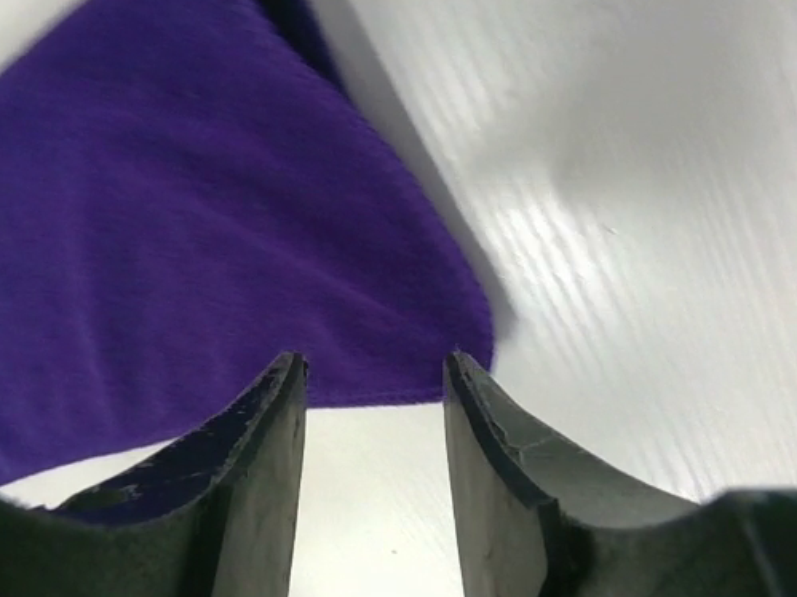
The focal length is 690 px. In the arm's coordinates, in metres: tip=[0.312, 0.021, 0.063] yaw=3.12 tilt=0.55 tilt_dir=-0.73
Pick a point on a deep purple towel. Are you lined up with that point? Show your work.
Deep purple towel: at (155, 222)
Where the gripper would land: (455, 259)
Error right in the picture ≈ -0.106 m
Error up in the picture ≈ -0.009 m (as if seen from straight overhead; perspective puts the point's pixel above the landing spot)
Picture right, in the arm's axes = (cos(yaw), sin(yaw)) = (cos(3.12), sin(3.12)) = (-1.000, 0.022)
Picture up, in the arm's axes = (-sin(yaw), cos(yaw)) = (-0.022, -1.000)
Move = error right × picture right + error up × picture up = -0.106 × (-1.000, 0.022) + (-0.009) × (-0.022, -1.000) = (0.106, 0.007) m
Goal = tip + move = (0.312, 0.021) + (0.106, 0.007) = (0.418, 0.028) m
Distance to move = √(0.106² + 0.007²) = 0.106 m
Lined up (within 0.02 m)? 0.106 ≥ 0.02, so no
